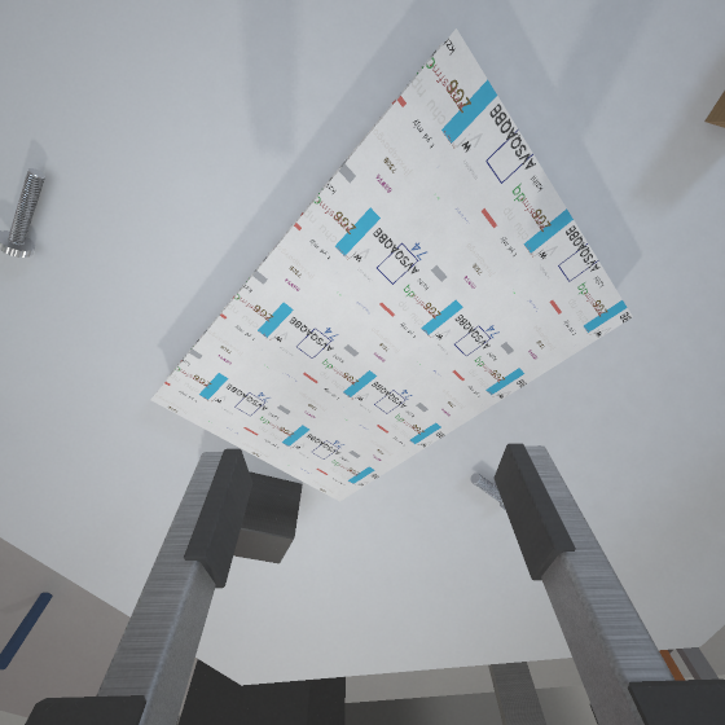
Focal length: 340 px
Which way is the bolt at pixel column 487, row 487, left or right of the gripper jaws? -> right
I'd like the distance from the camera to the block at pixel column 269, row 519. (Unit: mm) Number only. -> 260
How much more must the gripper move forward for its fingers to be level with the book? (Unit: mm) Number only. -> 73
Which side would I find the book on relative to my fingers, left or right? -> right
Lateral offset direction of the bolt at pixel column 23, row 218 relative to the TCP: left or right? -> left
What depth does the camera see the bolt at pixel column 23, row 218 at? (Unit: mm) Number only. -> 160
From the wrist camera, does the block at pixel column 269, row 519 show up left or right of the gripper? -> left
